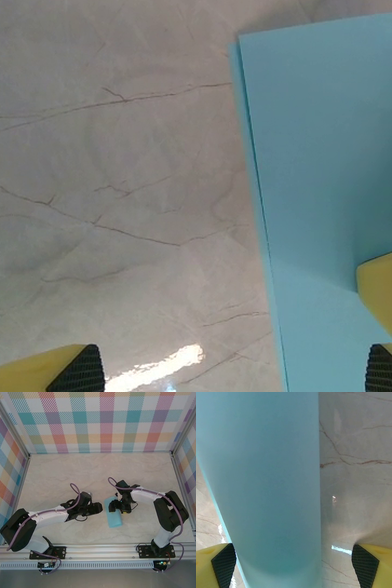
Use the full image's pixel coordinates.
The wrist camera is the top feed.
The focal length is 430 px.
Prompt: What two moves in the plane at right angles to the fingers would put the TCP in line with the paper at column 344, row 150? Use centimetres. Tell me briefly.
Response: 5 cm right and 1 cm up, then it's aligned.

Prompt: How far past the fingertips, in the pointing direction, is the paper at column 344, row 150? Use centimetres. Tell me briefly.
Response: 10 cm or so.

